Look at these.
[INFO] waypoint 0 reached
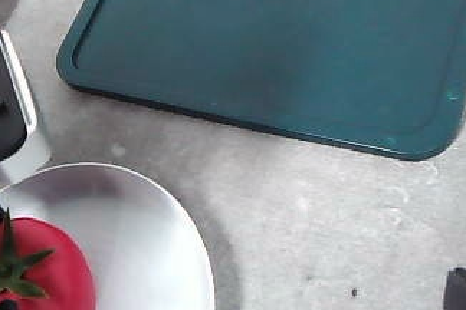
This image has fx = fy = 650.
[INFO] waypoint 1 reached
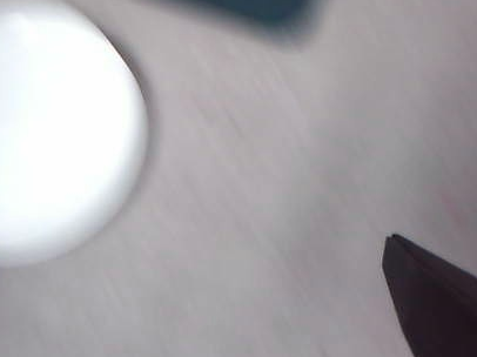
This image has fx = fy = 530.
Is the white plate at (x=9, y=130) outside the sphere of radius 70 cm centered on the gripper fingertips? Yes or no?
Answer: No.
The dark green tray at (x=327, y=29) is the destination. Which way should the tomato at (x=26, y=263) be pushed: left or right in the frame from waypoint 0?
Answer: right
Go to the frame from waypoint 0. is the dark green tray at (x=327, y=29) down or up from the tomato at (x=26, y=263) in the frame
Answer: up
